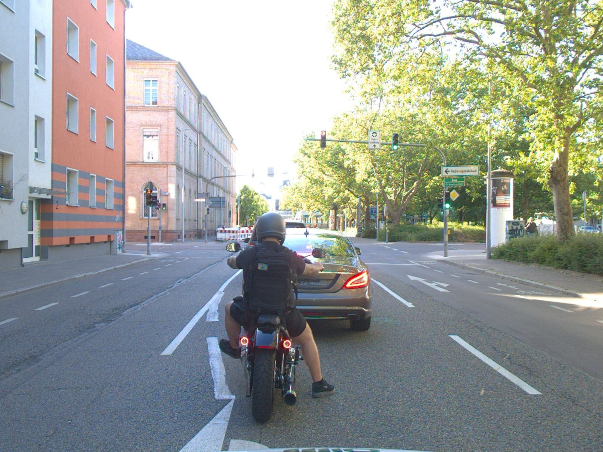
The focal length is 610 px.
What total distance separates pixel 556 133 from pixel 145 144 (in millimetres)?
36074

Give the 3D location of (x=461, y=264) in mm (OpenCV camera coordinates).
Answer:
(6429, 1474, 24499)

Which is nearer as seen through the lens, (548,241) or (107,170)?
(548,241)

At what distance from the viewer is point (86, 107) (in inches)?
996

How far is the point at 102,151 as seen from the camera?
27537mm

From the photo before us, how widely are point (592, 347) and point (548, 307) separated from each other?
4.04 m

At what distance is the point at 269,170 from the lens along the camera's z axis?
52.0 meters

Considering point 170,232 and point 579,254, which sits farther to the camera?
point 170,232

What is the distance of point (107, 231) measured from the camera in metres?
28.2

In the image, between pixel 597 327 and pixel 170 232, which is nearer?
pixel 597 327

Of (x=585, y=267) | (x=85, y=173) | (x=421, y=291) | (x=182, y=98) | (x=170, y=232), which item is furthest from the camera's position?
(x=182, y=98)

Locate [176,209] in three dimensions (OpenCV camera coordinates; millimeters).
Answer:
(-9973, -1225, 48483)

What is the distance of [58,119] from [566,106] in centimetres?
1739

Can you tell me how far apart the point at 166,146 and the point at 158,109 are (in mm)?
2858

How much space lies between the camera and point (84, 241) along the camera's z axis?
25087 mm

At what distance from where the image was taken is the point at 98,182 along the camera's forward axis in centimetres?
2699

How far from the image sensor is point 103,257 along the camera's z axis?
2564cm

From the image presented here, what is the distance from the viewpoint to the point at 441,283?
1664cm

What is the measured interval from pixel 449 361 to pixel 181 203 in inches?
1796

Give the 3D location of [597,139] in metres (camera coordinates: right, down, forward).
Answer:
(10.52, -2.93, 21.61)

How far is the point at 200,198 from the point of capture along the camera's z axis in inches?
2383

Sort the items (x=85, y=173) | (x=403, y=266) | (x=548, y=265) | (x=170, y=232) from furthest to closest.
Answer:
(x=170, y=232)
(x=85, y=173)
(x=403, y=266)
(x=548, y=265)

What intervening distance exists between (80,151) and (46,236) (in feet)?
13.9
